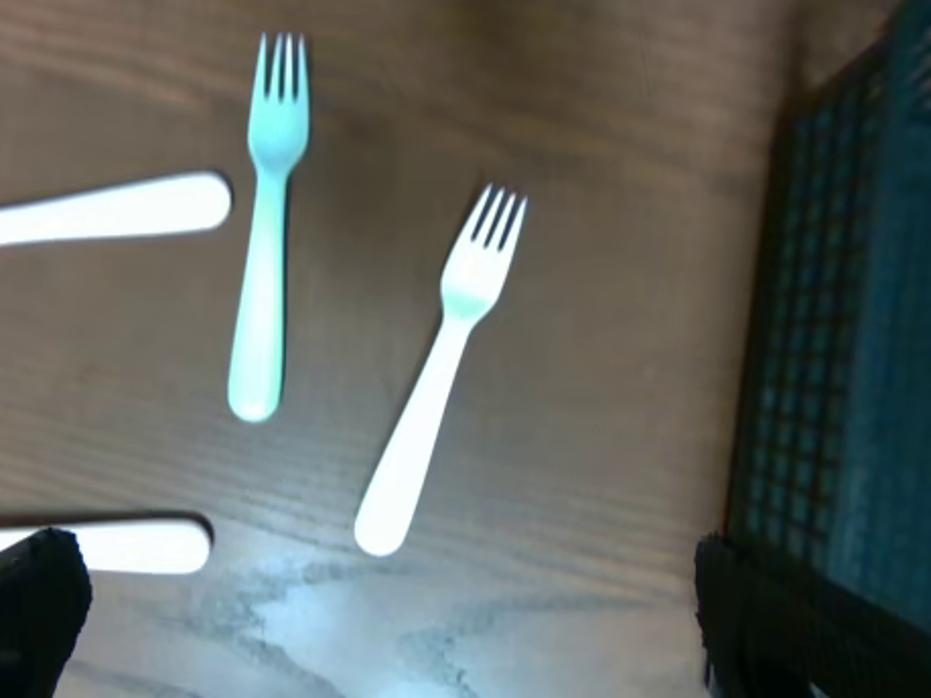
the fork @ (481, 258) z-depth: 11 inches
